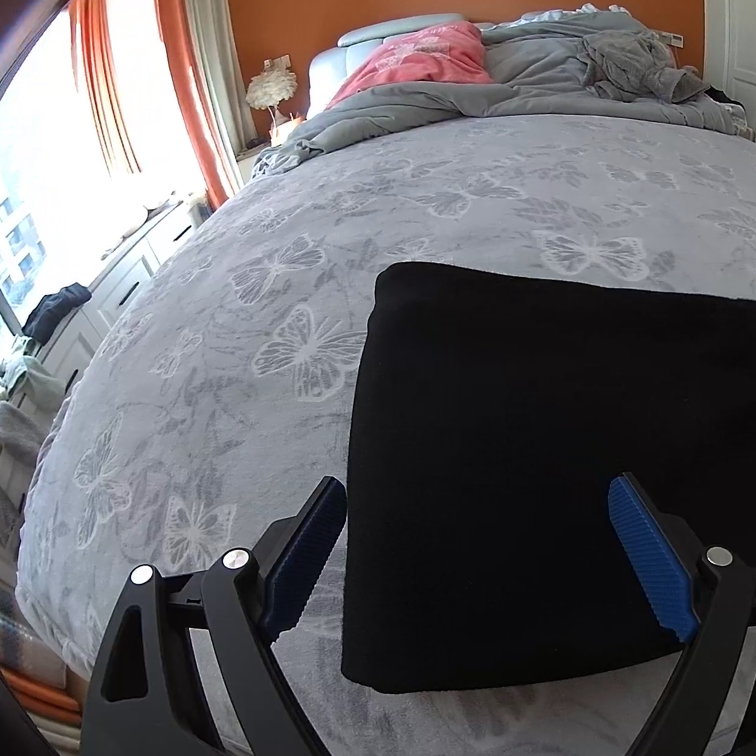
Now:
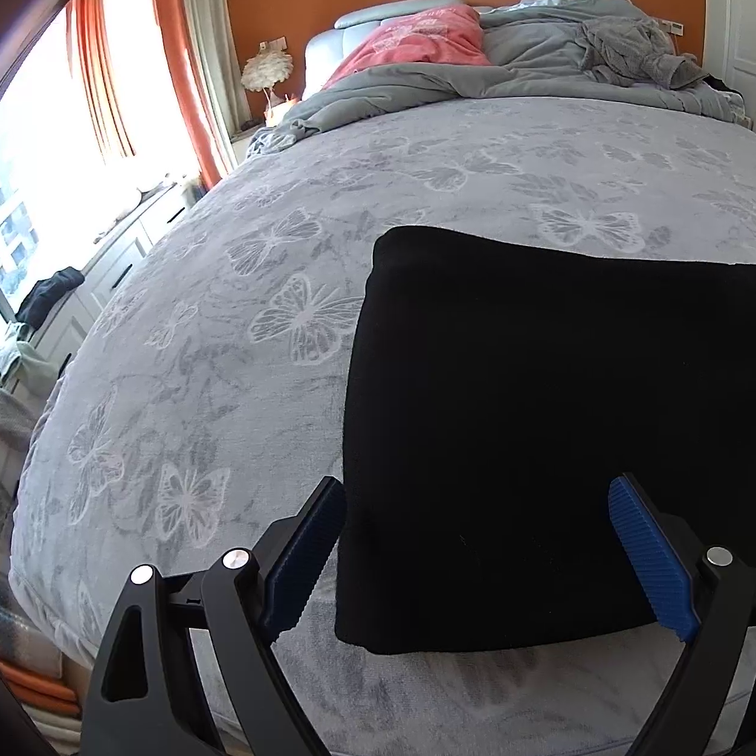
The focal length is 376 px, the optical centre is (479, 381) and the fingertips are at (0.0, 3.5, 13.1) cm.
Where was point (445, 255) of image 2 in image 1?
[446, 291]
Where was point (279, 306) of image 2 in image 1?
[283, 338]
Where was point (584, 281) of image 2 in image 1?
[584, 313]
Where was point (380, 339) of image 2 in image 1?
[383, 376]
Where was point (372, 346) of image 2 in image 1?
[375, 383]
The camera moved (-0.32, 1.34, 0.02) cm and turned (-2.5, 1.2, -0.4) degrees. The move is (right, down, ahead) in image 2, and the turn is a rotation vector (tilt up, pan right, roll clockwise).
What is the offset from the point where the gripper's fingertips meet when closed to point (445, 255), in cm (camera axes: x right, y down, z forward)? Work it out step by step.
Same point in image 1: (446, 291)
Lens distortion: too large to triangulate
Depth by eye ≈ 19.8 cm
Right of the camera ≈ -1.9 cm
Down from the camera ≈ -6.9 cm
Offset = (right, down, depth) − fingertips = (-1.9, -6.9, 19.8) − (0.0, 3.5, 13.1) = (-1.9, -10.4, 6.7) cm
If I closed now, would that point be between the fingertips? no
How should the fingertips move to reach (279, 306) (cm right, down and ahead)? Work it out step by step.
Same point in image 1: (283, 338)
Lens distortion: too large to triangulate
Depth by eye ≈ 27.3 cm
Right of the camera ≈ -16.4 cm
Down from the camera ≈ -6.2 cm
Offset = (right, down, depth) − fingertips = (-16.4, -6.2, 27.3) − (0.0, 3.5, 13.1) = (-16.4, -9.7, 14.2) cm
If I closed now, would that point be between the fingertips? no
